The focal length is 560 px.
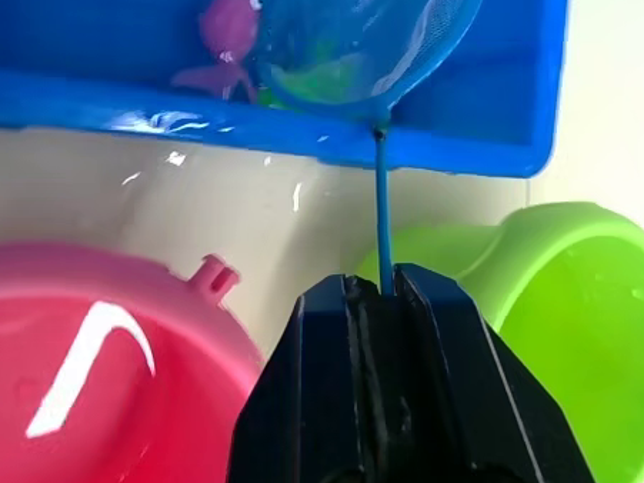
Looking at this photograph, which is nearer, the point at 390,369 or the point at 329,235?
the point at 390,369

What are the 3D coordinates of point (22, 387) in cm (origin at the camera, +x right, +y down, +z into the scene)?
(-8.8, 4.3, 16.6)

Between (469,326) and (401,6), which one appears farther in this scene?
(401,6)

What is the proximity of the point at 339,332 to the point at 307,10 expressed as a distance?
0.129 meters

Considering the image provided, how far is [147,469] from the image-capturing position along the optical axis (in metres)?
0.175

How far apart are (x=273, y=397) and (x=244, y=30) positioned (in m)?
0.142

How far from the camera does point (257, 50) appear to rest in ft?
0.586

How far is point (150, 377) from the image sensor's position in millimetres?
179

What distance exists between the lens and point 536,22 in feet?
0.552

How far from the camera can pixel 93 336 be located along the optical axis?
171 mm

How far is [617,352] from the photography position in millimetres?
203

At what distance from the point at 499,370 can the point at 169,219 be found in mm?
146

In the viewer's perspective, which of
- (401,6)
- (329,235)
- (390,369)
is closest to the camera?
(390,369)

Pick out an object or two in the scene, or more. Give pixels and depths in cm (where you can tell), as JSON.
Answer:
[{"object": "green fish", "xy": [319, 79], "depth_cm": 15.6}, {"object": "net", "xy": [369, 12]}, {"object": "pink fish", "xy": [227, 33], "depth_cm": 17.4}]

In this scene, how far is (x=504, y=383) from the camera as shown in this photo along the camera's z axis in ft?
0.204

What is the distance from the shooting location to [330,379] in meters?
0.063

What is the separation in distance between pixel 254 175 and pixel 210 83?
0.121ft

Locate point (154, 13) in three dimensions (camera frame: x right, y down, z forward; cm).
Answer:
(-5.0, -6.9, 17.1)
